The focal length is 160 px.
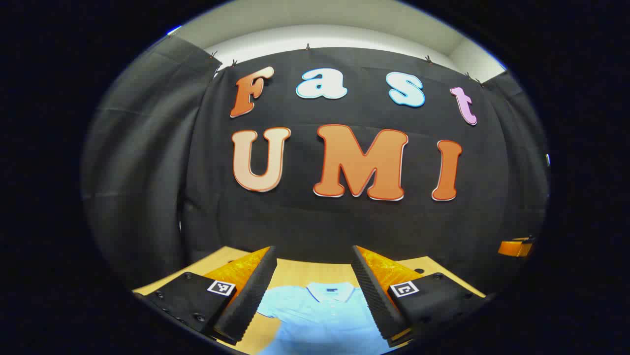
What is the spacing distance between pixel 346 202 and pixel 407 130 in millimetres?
437

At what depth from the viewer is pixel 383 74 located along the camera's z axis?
0.534m

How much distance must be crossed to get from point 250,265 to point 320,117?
665 mm

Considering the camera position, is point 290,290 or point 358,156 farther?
point 358,156

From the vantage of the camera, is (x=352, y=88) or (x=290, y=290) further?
(x=352, y=88)

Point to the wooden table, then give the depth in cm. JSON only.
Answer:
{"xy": [305, 271], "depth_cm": 53.7}

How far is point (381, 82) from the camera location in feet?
1.793

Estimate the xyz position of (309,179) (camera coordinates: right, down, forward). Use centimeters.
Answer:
(-2.1, -0.9, 66.6)

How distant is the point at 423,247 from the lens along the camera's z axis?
589mm

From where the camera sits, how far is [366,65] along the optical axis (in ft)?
1.791

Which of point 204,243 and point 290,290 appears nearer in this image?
point 290,290

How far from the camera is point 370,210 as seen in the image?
617mm

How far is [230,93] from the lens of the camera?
731 mm

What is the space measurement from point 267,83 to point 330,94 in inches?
14.17

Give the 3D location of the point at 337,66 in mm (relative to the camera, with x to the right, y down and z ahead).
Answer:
(113, -647, 580)

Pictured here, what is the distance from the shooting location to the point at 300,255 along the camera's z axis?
0.678m

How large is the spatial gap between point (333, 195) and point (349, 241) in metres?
0.256

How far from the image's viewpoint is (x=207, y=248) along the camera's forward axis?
0.651m

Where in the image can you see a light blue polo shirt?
[320,315]
